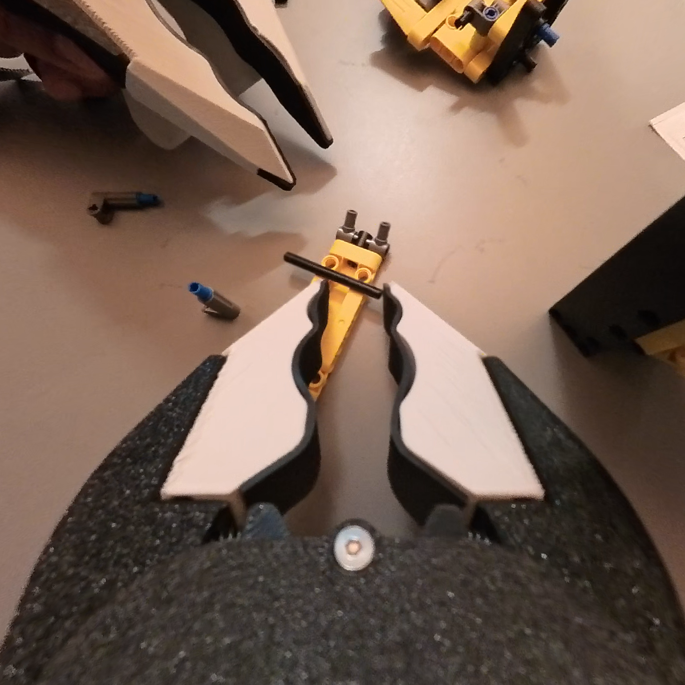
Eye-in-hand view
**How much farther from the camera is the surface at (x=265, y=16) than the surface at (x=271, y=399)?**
5.7 cm

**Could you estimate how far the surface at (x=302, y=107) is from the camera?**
15.5 cm

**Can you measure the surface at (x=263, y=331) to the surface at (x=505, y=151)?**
14.8 cm

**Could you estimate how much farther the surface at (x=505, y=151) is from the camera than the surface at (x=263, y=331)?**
5.8 cm

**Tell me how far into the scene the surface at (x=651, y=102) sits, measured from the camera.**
15.7 cm

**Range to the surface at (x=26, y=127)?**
21.0 cm

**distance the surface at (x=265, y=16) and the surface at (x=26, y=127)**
16.6 cm

